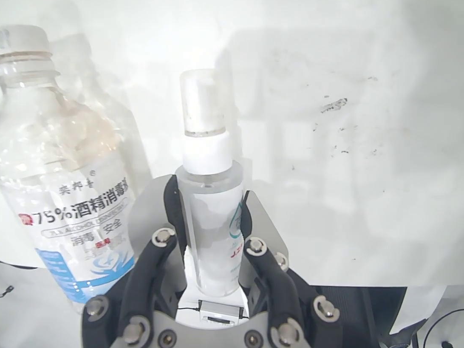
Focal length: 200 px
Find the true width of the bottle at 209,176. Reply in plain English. Maybe 35 mm.
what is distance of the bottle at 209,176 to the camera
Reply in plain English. It's about 106 mm away.
